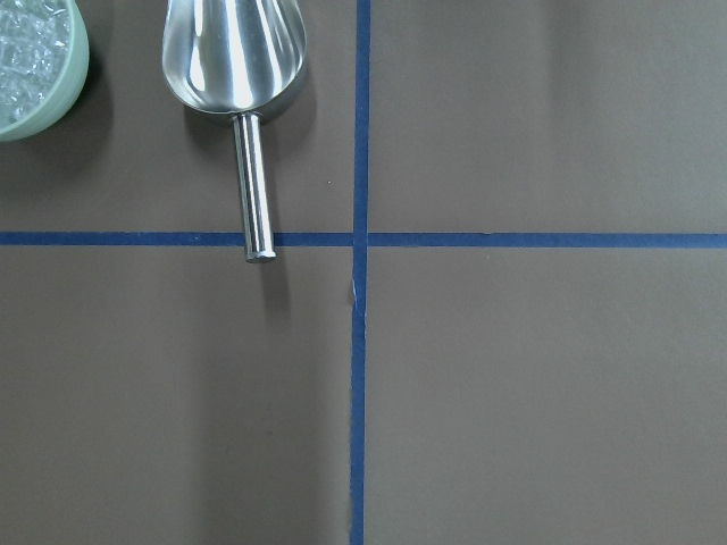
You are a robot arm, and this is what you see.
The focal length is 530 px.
Camera-to-spot at pixel (360, 27) range? Report lengths in inches. Answer: 15.0
Camera-to-spot at pixel (515, 504) range? Report lengths in inches. Answer: 14.3
Camera-to-spot at pixel (506, 469) range? Report lengths in inches. Answer: 14.3
